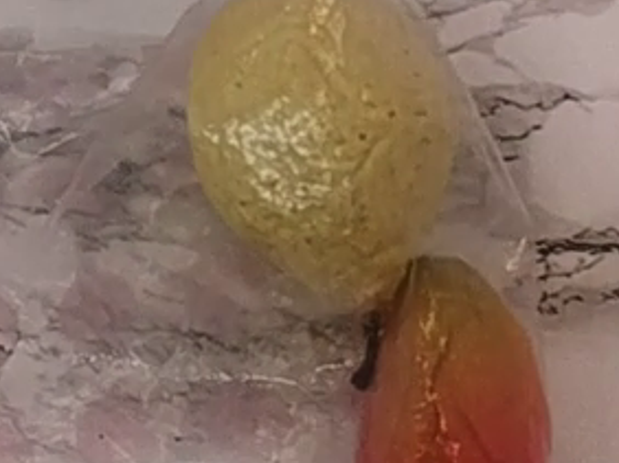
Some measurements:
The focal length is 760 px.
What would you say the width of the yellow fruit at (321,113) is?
It's about 7.3cm across.
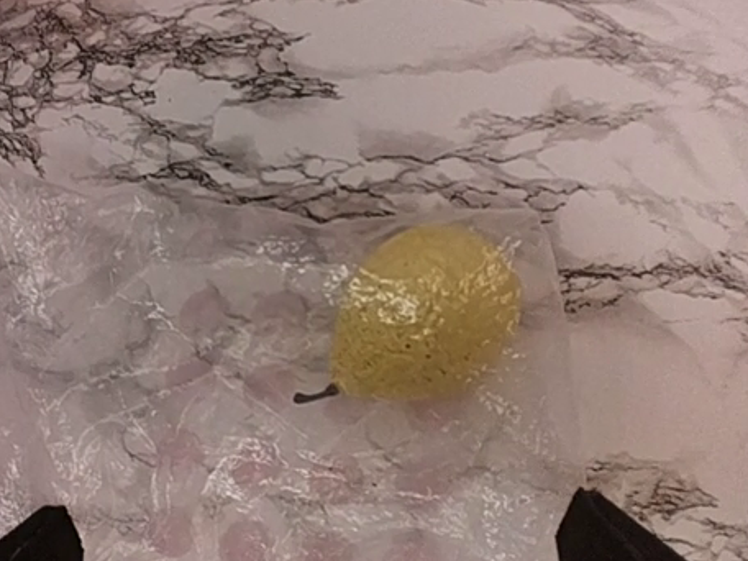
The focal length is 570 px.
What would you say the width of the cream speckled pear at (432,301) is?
It's about 6.6cm across.
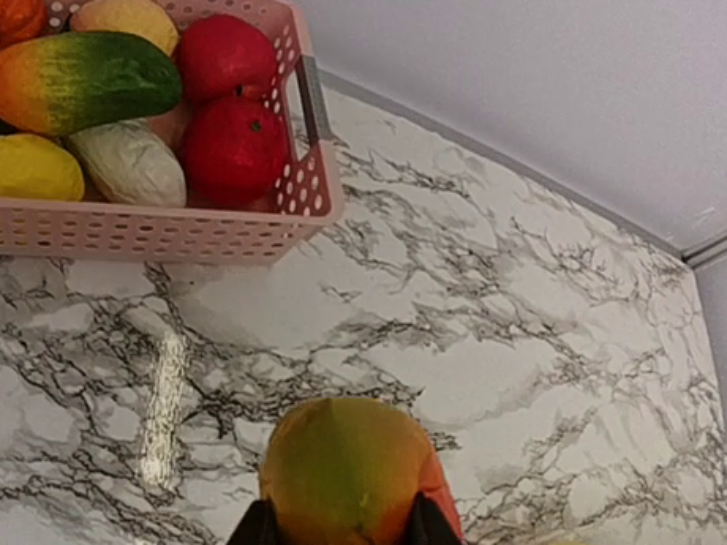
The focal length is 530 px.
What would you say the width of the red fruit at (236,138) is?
It's about 7.0cm across.
